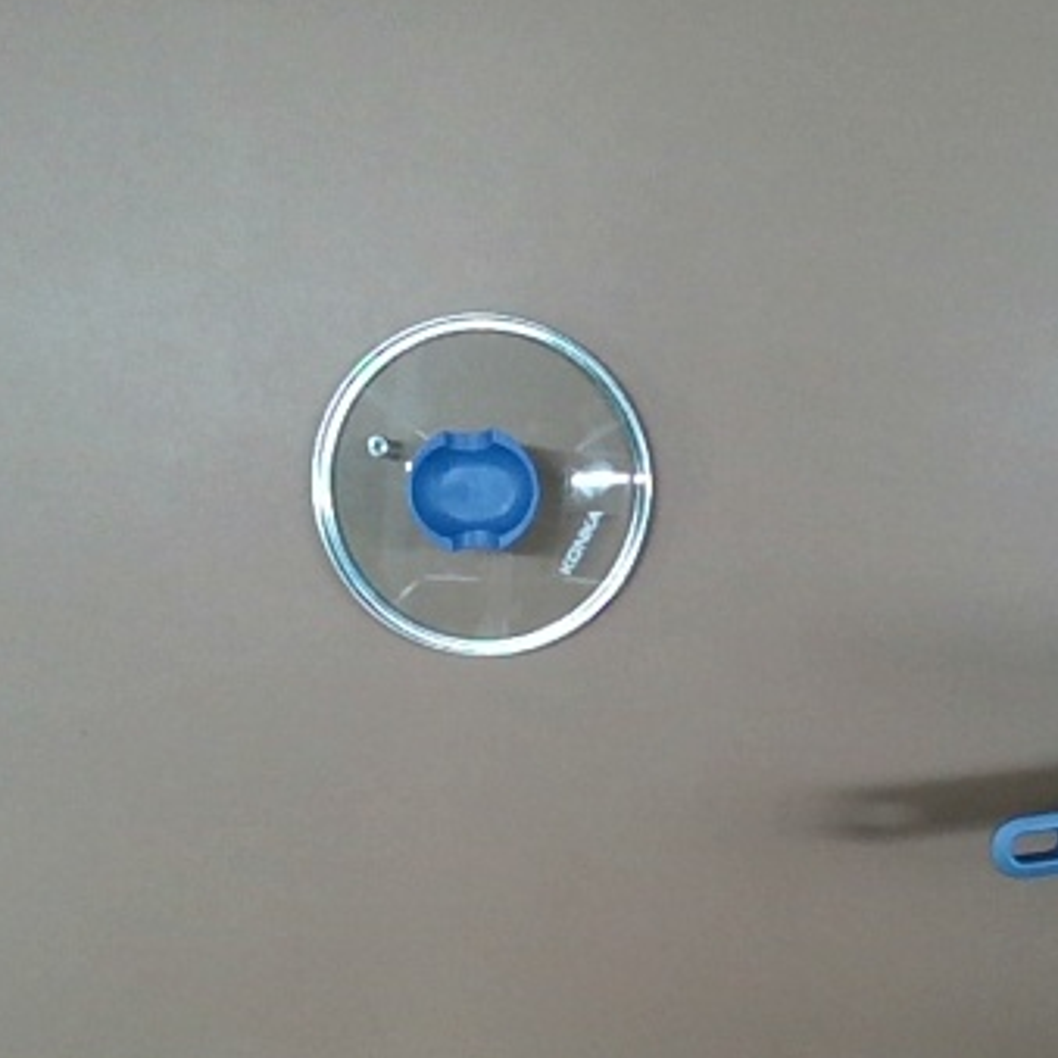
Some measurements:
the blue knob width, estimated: 6 cm.
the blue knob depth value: 57 cm.
